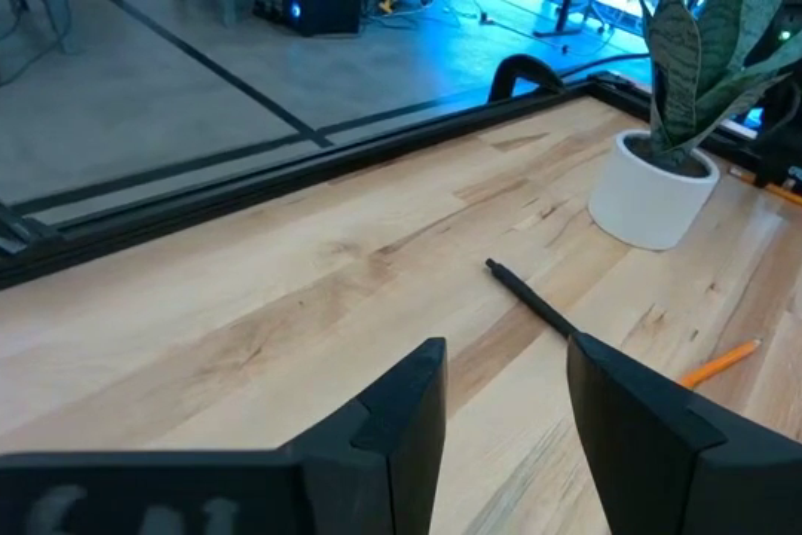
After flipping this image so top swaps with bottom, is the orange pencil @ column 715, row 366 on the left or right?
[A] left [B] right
[B] right
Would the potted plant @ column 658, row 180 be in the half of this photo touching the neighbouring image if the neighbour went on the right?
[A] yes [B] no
[A] yes
